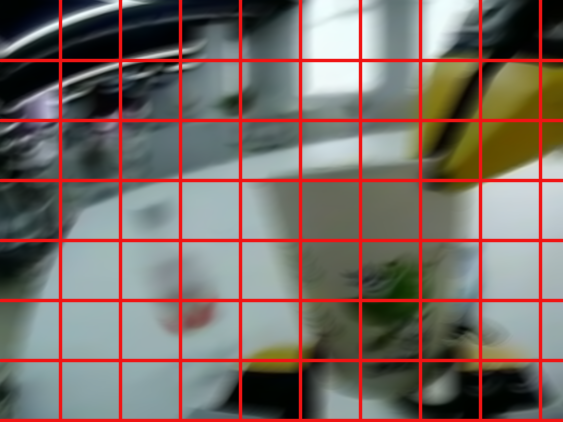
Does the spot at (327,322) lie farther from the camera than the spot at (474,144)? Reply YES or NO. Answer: YES
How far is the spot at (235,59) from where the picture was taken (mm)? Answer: 5198 mm
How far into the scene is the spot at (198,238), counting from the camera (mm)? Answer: 560 mm
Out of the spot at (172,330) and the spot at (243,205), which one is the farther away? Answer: the spot at (243,205)
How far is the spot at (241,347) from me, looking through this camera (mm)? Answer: 300 mm
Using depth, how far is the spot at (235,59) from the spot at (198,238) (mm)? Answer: 5561 mm
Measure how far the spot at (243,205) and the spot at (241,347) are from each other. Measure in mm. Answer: 418 mm
